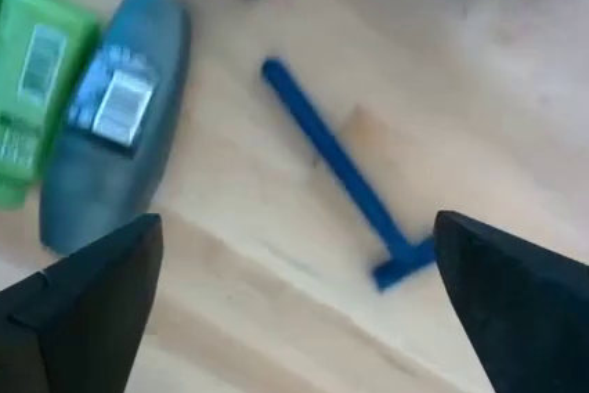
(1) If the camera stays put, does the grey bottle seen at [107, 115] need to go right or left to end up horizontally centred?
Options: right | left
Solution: right
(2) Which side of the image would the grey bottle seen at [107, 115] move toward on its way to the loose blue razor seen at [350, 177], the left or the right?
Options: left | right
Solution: right
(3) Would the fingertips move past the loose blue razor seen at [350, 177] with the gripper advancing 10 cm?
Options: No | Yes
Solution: Yes
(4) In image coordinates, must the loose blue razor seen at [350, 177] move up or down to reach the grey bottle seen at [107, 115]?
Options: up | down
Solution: up
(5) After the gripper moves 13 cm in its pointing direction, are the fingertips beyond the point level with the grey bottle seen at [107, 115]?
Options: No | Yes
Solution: Yes
